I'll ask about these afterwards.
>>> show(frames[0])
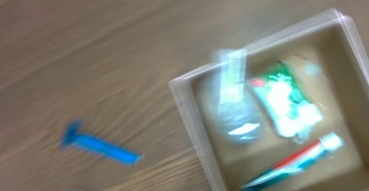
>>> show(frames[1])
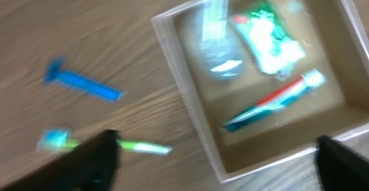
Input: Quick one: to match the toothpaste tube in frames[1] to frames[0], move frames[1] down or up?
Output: down
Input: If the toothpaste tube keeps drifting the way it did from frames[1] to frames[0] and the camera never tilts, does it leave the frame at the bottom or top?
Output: bottom
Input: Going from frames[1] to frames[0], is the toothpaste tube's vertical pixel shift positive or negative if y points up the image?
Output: negative
